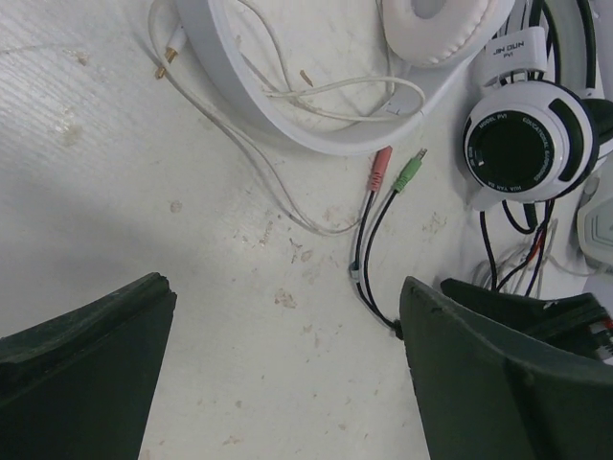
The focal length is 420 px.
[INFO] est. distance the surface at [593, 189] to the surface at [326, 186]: 21 inches
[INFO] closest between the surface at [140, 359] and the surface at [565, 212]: The surface at [140, 359]
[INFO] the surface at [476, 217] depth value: 17 inches
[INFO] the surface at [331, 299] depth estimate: 12 inches
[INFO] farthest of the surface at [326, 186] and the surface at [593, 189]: The surface at [593, 189]
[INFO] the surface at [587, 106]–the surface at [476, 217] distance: 6 inches
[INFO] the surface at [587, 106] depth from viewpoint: 12 inches
